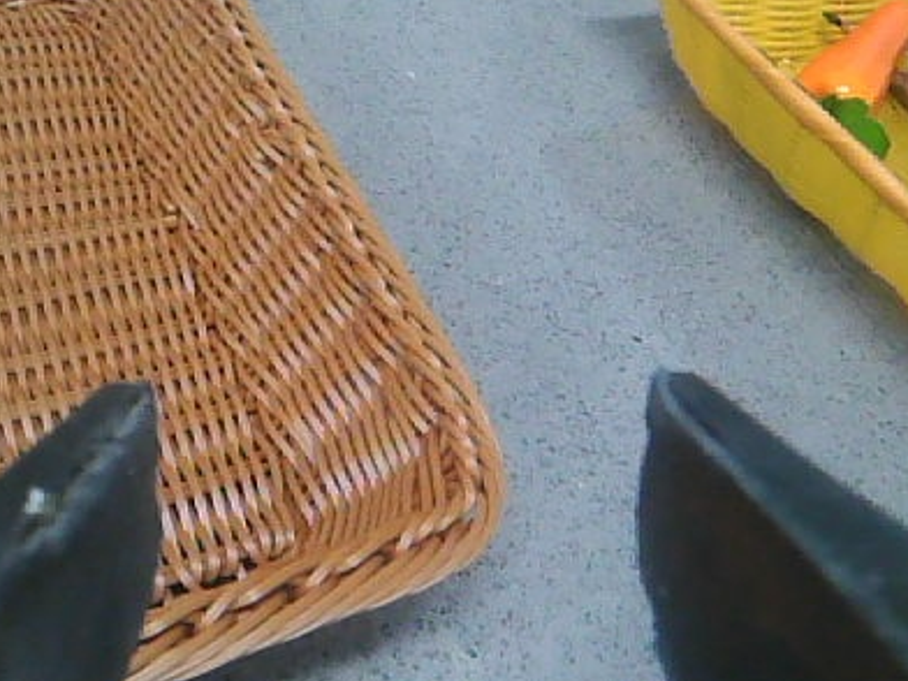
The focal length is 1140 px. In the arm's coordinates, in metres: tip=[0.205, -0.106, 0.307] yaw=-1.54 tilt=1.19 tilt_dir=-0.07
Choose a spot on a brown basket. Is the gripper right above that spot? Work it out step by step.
Brown basket: pixel (348, 279)
Going straight down, the gripper lands: below the picture
Offset right in the picture ≈ 0.026 m
Offset up in the picture ≈ 0.161 m
Picture right, in the arm's axes = (cos(yaw), sin(yaw)) = (cos(-1.54), sin(-1.54)) = (0.031, -1.000)
Picture up, in the arm's axes = (-sin(yaw), cos(yaw)) = (1.000, 0.031)
Move = offset right × picture right + offset up × picture up = 0.026 × (0.031, -1.000) + 0.161 × (1.000, 0.031) = (0.162, -0.021) m
Goal = tip + move = (0.205, -0.106) + (0.162, -0.021) = (0.367, -0.127) m
Length of the move = √(0.162² + (-0.021)²) = 0.163 m
Lined up (within 0.02 m)? 0.163 ≥ 0.02, so no
